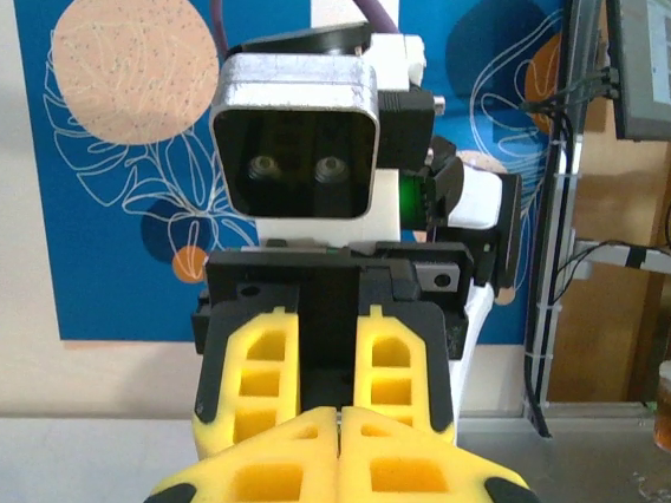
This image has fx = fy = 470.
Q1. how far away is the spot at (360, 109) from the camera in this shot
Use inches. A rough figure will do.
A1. It's roughly 4 in from the lens.

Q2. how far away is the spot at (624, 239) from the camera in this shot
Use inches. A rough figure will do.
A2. It's roughly 36 in from the lens.

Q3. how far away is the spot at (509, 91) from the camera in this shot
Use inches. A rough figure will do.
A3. It's roughly 27 in from the lens.

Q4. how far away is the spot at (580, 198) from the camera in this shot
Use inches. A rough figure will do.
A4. It's roughly 35 in from the lens.

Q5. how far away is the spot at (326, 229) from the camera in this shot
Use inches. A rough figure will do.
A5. It's roughly 7 in from the lens.

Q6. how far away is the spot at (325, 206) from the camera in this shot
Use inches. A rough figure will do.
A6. It's roughly 6 in from the lens.

